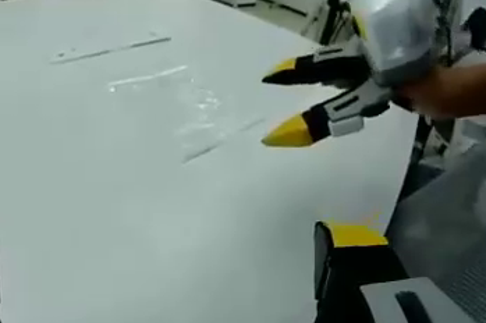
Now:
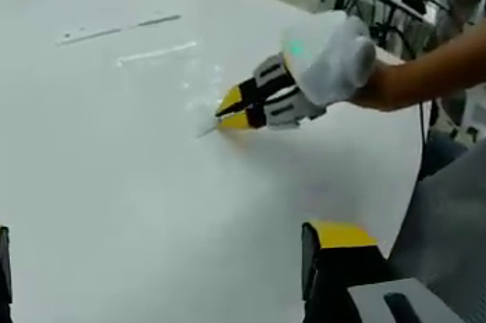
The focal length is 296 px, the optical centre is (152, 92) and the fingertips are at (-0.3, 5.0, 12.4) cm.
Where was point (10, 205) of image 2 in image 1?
[1, 211]
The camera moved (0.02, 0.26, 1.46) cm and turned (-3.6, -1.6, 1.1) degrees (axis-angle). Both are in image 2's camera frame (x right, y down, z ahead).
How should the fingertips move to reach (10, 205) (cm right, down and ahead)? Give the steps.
Same point in image 1: (1, 211)
Lens distortion: too large to triangulate
Estimated depth: about 24.5 cm
Right of the camera: about -13.7 cm
Down from the camera: about 10.8 cm
From the fingertips = (right, down, depth) - fingertips = (-13.7, 10.8, 24.5) - (-0.3, 5.0, 12.4) = (-13.4, 5.8, 12.1) cm
Between the fingers? no
